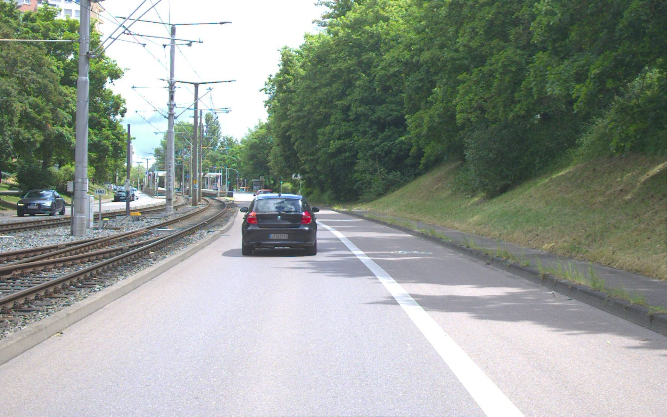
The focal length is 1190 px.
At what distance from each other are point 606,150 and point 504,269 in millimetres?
17682

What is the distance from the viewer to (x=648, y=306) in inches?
545

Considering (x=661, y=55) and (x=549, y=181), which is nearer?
(x=661, y=55)

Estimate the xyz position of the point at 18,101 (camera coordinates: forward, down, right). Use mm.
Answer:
(60287, -5159, -15834)

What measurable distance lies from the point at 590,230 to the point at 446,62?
94.5ft

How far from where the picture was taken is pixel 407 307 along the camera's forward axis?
15.6 m

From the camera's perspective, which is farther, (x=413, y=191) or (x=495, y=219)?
(x=413, y=191)

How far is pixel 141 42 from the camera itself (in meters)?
35.5

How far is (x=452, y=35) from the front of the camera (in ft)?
187

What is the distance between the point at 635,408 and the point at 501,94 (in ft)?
125

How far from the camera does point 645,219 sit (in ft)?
81.2

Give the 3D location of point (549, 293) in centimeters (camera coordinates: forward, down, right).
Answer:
(1786, 133, 328)

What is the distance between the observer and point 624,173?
34.2m

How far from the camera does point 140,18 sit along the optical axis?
35.4 m

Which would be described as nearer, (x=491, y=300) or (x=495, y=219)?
(x=491, y=300)

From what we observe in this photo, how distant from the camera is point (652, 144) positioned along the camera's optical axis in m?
29.3

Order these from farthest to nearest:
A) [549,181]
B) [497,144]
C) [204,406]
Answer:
[497,144], [549,181], [204,406]

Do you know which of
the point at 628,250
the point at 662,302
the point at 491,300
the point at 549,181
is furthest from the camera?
the point at 549,181

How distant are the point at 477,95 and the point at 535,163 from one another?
352 cm

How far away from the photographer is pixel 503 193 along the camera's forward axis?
46.5 m

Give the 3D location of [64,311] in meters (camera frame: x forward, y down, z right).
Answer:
(14.23, 1.28, -3.19)

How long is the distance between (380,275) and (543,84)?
18976 mm

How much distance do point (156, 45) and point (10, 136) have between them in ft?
87.4
